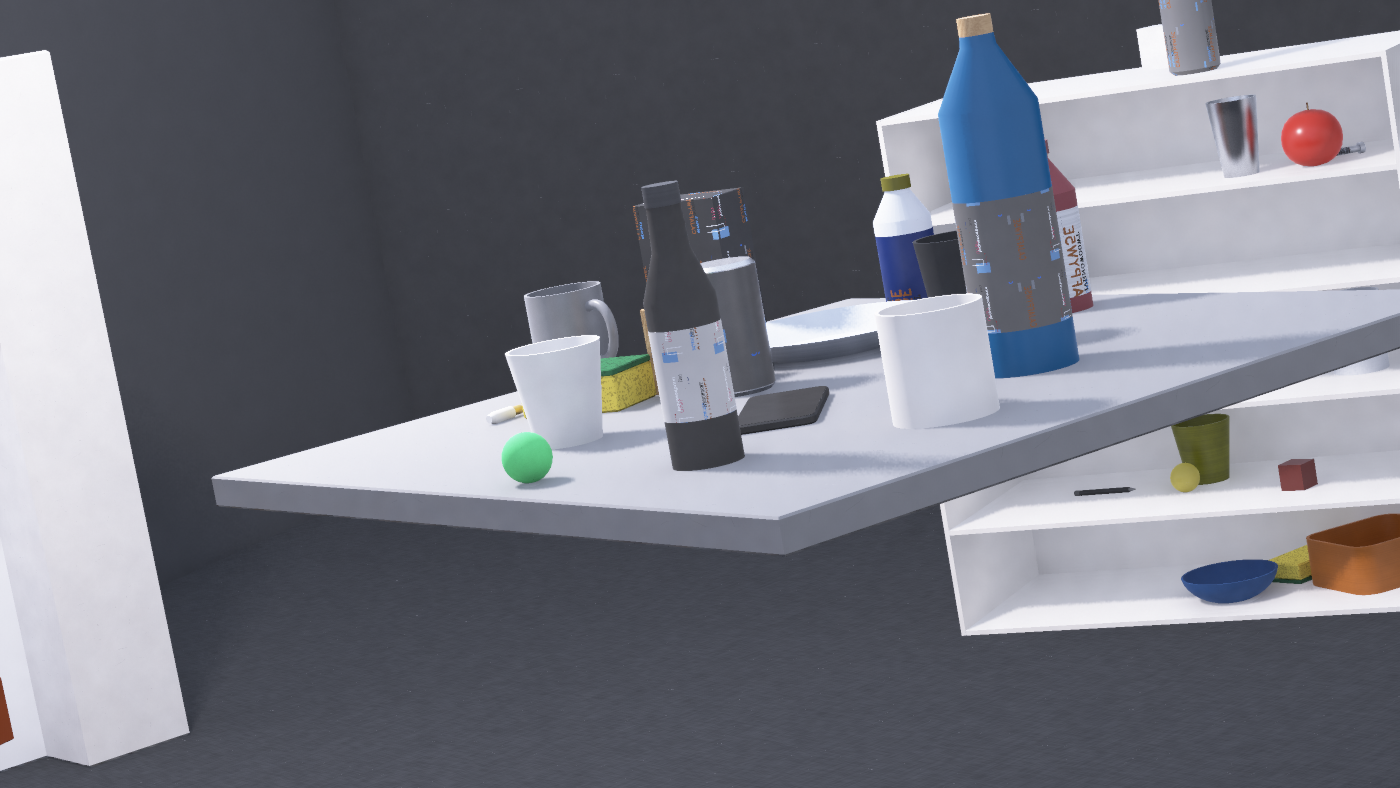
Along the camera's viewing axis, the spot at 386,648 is five hundred fifteen centimetres out.
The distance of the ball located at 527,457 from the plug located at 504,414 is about thirty-nine centimetres.
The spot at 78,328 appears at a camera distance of four hundred sixty-six centimetres.
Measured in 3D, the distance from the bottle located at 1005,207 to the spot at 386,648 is two hundred sixty-seven centimetres.
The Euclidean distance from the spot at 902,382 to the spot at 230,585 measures three hundred sixty-two centimetres.
